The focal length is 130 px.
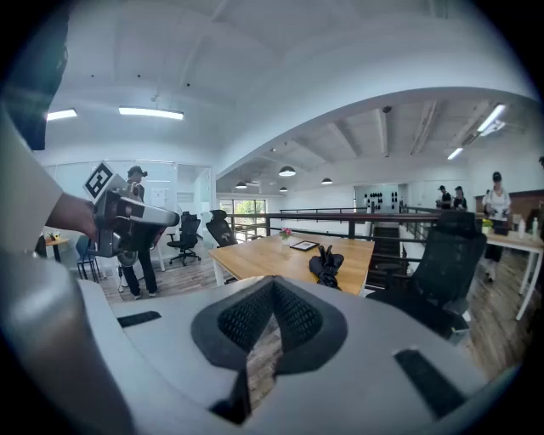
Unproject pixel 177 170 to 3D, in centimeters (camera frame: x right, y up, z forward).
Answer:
(-244.5, 112.3, 268.4)

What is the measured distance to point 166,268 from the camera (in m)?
2.029

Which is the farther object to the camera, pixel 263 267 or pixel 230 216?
pixel 230 216

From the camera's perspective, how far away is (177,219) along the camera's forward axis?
7.66 inches

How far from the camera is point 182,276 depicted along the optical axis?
5.956 feet

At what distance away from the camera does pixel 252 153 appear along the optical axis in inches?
89.26

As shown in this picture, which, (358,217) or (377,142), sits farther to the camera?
(377,142)

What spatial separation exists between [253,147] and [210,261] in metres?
2.529

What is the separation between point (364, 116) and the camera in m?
2.635

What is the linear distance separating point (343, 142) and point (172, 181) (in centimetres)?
566.1

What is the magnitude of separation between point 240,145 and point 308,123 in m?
1.601

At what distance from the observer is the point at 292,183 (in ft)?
23.076

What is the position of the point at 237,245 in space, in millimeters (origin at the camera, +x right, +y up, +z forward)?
(-323, -267, 1089)

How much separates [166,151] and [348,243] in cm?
402.9

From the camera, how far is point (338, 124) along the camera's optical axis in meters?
3.204

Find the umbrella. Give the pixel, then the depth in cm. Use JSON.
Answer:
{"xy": [325, 264], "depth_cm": 50.1}

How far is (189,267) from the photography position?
2200mm

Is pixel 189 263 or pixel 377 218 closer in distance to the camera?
pixel 377 218
